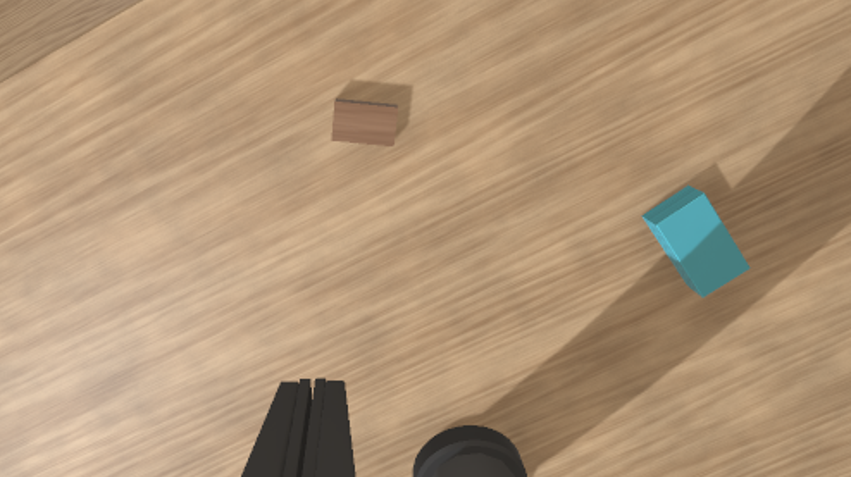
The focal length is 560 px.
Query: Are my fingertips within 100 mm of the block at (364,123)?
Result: No
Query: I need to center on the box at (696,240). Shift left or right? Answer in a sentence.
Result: To center on the box at (696,240), the arm must translate right.
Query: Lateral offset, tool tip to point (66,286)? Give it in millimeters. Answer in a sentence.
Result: Taken left-right from the claw, point (66,286) is located 210 mm to the left.
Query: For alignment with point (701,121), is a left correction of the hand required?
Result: No
